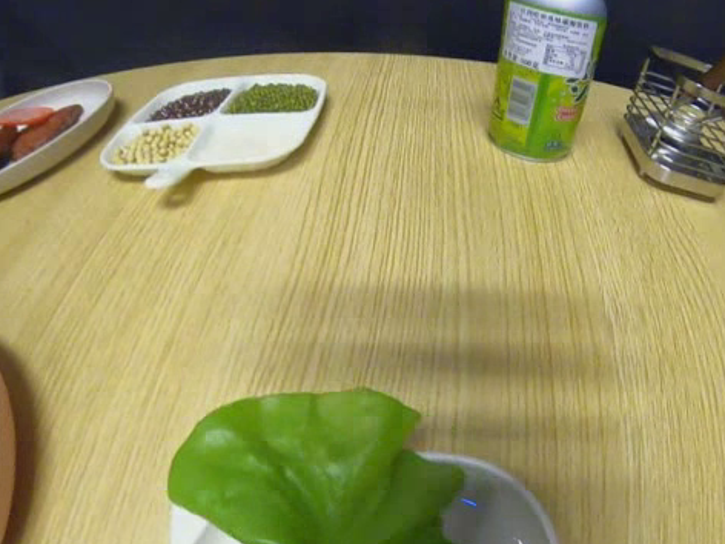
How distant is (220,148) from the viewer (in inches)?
13.11

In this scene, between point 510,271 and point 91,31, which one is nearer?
point 510,271

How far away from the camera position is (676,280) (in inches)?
9.82

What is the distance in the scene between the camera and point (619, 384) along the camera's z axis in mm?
203

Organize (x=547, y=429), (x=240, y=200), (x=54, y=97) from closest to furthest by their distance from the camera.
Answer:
(x=547, y=429)
(x=240, y=200)
(x=54, y=97)

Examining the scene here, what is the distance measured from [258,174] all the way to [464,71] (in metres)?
0.263

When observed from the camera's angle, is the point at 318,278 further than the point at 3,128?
No

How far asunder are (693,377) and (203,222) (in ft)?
0.934

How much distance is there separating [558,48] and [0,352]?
0.382 meters

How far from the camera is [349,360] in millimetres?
217

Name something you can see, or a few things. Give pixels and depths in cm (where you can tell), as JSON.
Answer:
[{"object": "small wire basket", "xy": [691, 132]}, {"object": "white oval dish", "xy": [94, 116], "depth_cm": 38.0}, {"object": "white divided tray", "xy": [251, 142], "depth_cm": 33.5}, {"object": "upright silver-and-green metal bottle", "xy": [546, 57], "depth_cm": 26.9}, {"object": "leafy greens", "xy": [317, 478], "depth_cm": 13.7}, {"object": "round light-wood table", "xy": [575, 325], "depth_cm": 22.7}]

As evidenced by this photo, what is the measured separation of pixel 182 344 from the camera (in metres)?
0.228

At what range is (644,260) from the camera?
0.260 m

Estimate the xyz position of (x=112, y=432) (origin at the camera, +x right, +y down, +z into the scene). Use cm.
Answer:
(-11.3, 7.8, 19.5)

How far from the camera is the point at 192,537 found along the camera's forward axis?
0.152 meters

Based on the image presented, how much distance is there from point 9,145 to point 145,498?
0.410m

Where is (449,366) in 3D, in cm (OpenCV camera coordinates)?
(3.8, 4.6, 21.3)

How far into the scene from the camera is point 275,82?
0.415 metres
